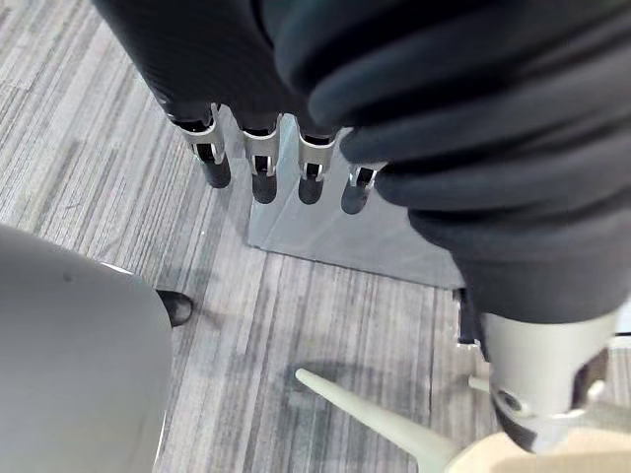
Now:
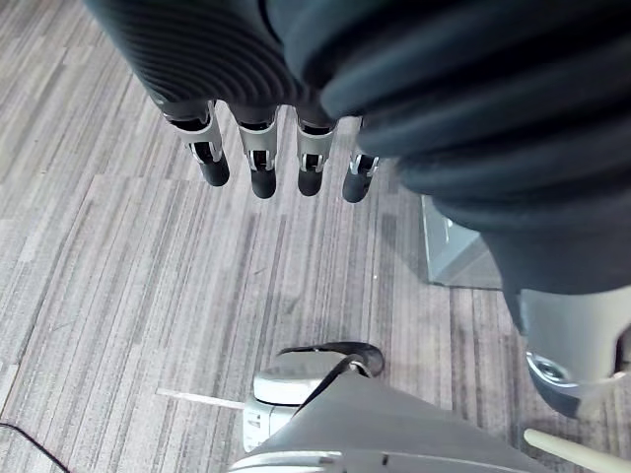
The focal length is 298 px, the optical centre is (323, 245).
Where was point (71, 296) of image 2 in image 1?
out of view
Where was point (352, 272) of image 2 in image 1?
[180, 224]
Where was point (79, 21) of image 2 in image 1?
out of view
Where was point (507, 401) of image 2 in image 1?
[290, 347]
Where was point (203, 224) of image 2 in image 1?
[8, 139]
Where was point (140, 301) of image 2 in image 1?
out of view
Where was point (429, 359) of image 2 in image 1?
[235, 310]
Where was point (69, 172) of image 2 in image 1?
out of view
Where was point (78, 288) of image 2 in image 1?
out of view
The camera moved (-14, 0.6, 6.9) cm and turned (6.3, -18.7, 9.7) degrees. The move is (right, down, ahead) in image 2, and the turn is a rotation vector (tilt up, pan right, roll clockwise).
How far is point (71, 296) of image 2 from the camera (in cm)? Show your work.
Same point in image 1: out of view, so can't triangulate
Depth ~ 68.3 cm
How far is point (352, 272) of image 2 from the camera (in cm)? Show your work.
Same point in image 1: (180, 224)
Lens distortion: small
Without the rotation = (180, 224) rotated by (-6.3, 18.7, -9.7) degrees = (288, 272)
Shift in x = 288 - 352 = -64 px
Pixels from centre = 288 - 323 = -35 px
Depth = (focal length * move right - pixels from centre * move ahead) / shift = (298 * (-14) - (-35) * 6.9) / (-64) = (-4172 - (-241.5)) / (-64) = -3930.5 / (-64) = 61.4 cm
